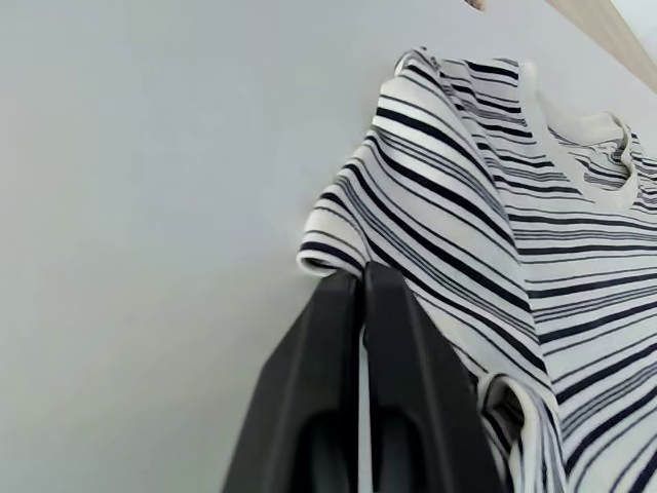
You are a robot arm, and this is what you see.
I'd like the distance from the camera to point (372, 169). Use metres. 0.121 m
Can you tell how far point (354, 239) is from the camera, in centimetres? 10.2 cm
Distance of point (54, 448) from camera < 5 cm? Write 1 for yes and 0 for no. 0
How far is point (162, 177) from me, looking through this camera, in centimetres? 9.7 cm
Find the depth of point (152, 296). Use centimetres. 8.5 cm
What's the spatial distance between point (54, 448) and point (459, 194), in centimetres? 15.0 cm
